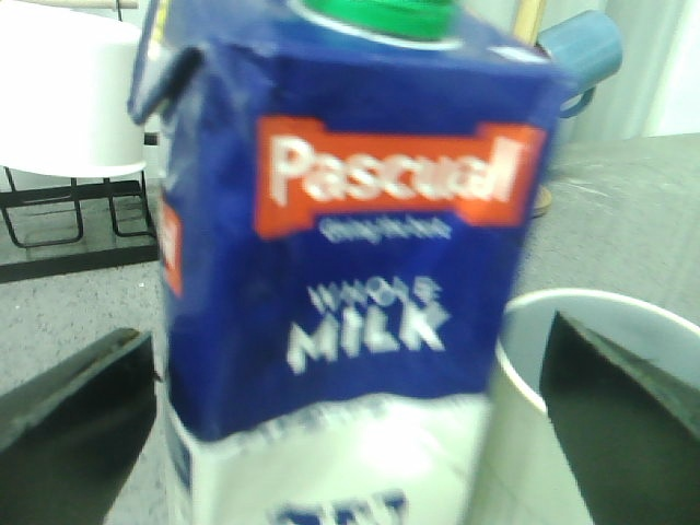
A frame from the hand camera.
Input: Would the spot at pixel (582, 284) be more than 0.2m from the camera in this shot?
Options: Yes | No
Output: Yes
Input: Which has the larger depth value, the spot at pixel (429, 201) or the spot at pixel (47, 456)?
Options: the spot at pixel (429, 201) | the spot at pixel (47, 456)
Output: the spot at pixel (429, 201)
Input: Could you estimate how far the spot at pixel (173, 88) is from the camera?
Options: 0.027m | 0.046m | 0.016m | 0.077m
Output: 0.077m
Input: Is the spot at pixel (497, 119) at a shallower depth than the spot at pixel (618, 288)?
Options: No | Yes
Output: Yes
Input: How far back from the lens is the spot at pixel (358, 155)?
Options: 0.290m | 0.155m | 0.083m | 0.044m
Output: 0.083m
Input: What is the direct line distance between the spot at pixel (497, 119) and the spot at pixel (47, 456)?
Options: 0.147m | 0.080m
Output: 0.080m
